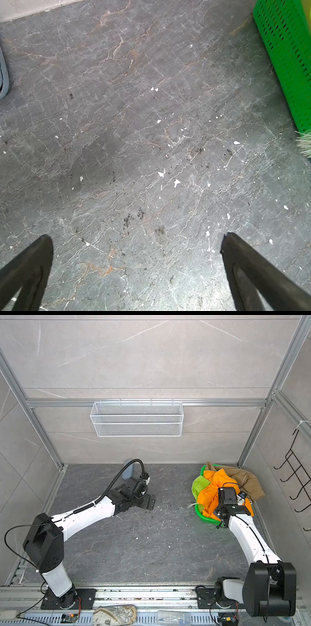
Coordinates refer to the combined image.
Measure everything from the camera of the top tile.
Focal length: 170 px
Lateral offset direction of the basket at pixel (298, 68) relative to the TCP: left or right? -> right
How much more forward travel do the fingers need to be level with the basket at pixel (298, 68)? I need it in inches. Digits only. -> 8.0
